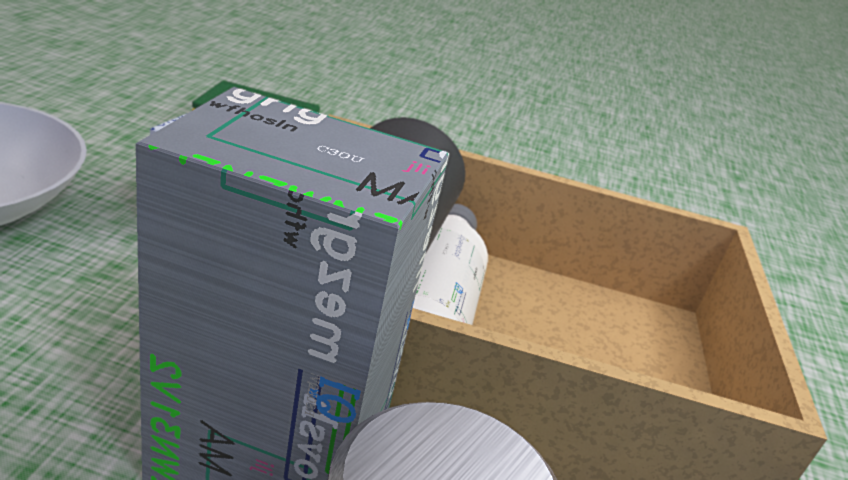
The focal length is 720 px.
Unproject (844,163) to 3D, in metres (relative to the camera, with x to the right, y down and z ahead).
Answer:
(0.513, -0.093, 0.875)

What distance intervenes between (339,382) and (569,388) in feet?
0.42

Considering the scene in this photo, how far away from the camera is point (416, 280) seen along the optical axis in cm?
29.7

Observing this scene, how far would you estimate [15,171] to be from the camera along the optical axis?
0.50 metres

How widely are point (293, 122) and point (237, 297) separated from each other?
0.07 metres

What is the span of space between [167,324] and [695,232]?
1.182 feet

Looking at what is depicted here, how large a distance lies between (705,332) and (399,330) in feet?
0.92

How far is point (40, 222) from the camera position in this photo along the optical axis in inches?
18.30

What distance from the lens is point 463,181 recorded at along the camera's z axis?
0.43 metres

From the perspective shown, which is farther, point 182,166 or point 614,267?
point 614,267

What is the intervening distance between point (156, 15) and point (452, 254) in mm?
600

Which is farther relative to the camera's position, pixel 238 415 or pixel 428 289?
pixel 428 289

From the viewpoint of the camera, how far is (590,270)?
20.53 inches

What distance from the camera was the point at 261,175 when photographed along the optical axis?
230 millimetres

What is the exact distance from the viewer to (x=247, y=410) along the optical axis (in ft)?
0.91

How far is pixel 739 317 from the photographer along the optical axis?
437 millimetres

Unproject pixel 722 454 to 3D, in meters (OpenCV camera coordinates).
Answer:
(0.140, 0.100, 0.336)

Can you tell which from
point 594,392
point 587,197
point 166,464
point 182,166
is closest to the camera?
point 182,166

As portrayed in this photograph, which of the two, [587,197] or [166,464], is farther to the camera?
[587,197]

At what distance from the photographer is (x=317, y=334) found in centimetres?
25.0

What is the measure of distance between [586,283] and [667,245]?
0.208 ft

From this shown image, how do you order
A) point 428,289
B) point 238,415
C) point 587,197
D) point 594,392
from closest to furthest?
point 238,415 → point 594,392 → point 428,289 → point 587,197

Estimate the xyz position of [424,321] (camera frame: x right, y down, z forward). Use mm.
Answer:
(0, 38, 335)
